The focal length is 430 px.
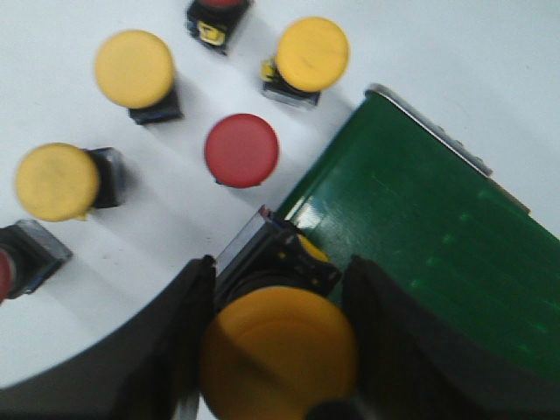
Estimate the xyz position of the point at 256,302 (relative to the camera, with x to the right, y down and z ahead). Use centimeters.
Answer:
(-0.6, 2.6, 10.1)

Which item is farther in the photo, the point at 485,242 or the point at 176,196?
the point at 176,196

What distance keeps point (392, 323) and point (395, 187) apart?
0.15 m

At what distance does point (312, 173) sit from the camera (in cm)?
22.9

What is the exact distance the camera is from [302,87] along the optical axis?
0.719 feet

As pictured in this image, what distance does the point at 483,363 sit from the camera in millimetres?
72

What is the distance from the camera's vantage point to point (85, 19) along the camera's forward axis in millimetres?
278

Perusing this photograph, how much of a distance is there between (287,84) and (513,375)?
0.21m

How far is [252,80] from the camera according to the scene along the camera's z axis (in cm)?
28.8

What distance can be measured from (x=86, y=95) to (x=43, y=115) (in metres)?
0.03

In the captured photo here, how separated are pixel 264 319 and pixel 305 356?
0.49 inches

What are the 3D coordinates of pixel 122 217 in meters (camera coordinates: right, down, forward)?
(-0.103, 0.018, 0.281)

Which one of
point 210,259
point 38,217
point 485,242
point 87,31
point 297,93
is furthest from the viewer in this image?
point 87,31

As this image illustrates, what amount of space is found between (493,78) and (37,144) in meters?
0.31

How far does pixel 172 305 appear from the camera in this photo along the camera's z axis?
0.09 meters

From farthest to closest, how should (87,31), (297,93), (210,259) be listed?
(87,31) → (297,93) → (210,259)

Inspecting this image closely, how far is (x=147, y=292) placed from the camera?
28.4cm

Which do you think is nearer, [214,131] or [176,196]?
[214,131]

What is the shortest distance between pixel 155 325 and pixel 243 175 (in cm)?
13.4

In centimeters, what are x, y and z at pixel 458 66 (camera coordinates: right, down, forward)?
(12.5, -8.7, 30.4)

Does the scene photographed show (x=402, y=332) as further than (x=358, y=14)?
No

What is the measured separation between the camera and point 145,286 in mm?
283

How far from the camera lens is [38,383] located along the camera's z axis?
2.51 inches
